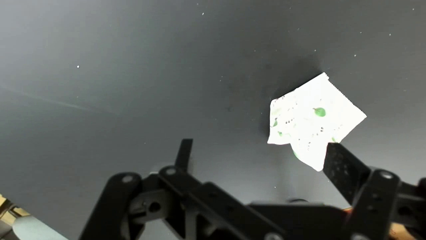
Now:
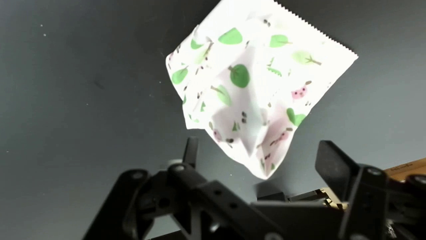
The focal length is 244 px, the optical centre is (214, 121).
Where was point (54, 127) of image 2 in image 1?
[187, 130]
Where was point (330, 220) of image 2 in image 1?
on the gripper
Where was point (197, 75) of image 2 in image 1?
[288, 111]
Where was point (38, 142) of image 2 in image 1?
[170, 139]
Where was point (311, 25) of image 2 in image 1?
[346, 97]
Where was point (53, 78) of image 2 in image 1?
[208, 102]
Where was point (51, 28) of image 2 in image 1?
[225, 79]
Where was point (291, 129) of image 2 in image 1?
hidden
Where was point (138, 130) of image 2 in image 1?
[233, 141]
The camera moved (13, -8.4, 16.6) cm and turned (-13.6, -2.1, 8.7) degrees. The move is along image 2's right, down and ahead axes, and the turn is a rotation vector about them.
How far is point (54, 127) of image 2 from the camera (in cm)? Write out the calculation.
Same point in image 1: (187, 130)
Lens distortion: small
Without the rotation = (187, 130) rotated by (13.6, 2.1, -8.7) degrees = (193, 75)
Shift in x = 193 - 54 = 139 px
Pixels from centre = 193 - 214 = -21 px
Depth = (focal length * move right - pixels from centre * move ahead) / shift = (244 * 13 - (-21) * 16.6) / 139 = (3172 - (-348.6)) / 139 = 3520.6 / 139 = 25.3 cm
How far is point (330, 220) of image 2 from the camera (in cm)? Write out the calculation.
Same point in image 1: it moves with the camera, so can't triangulate
Estimated depth ≈ 8.8 cm
